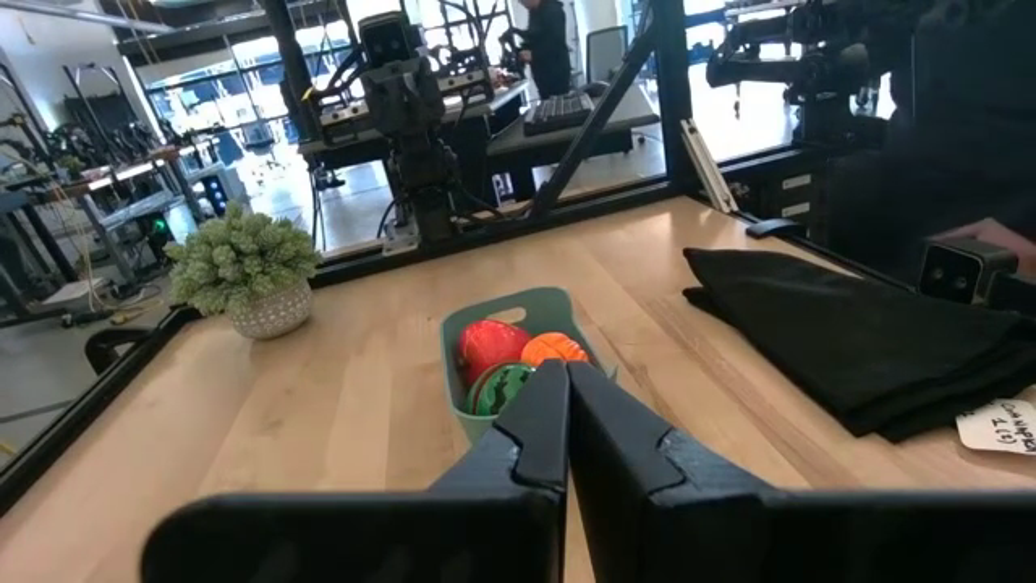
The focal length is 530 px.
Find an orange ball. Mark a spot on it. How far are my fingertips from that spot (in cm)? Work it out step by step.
Where the fingertips would meet: pixel (570, 388), depth: about 11.0 cm
Orange ball: pixel (552, 345), depth: about 36.3 cm
Ahead = object depth - fingertip depth = 36.3 - 11.0 = 25.3 cm
Right of the fingertips: about 1.1 cm
Down from the fingertips: about 1.5 cm
Total distance = sqrt(ahead^2 + right^2 + down^2) = sqrt(25.3^2 + 1.1^2 + 1.5^2) = 25.4 cm
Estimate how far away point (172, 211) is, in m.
4.062
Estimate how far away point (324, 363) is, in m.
0.515
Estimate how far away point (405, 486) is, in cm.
33.9
